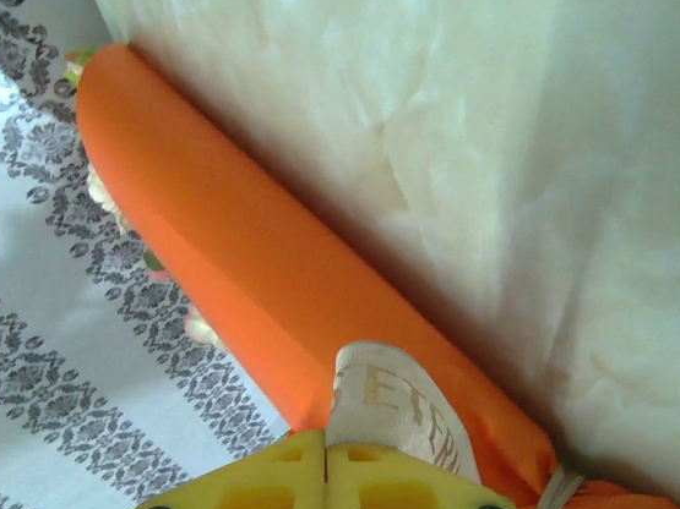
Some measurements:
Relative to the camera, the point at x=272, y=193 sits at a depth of eight inches.
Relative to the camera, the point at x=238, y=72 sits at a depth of eight inches.
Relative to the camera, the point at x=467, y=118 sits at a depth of five inches.
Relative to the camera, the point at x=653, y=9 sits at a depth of three inches.
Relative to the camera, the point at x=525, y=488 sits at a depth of six inches.
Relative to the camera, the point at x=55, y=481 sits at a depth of twenty inches.
